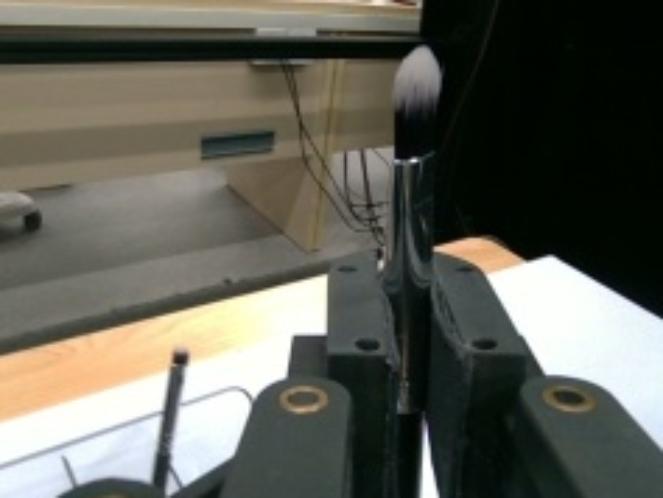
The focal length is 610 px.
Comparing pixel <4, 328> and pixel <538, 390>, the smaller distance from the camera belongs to pixel <538, 390>.
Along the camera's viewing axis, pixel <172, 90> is 4.7 ft out.
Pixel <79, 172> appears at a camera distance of 4.6 ft.
